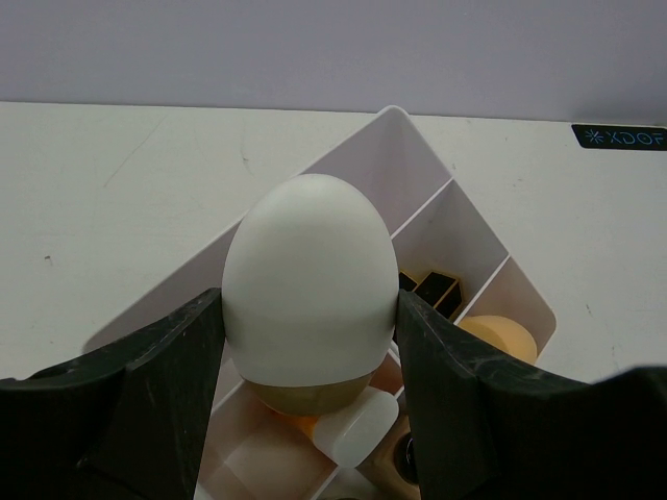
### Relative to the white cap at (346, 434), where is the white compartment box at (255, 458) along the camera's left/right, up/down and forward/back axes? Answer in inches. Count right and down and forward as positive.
[-2.0, 2.2, 3.6]

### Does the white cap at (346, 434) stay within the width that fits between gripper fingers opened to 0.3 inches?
No.

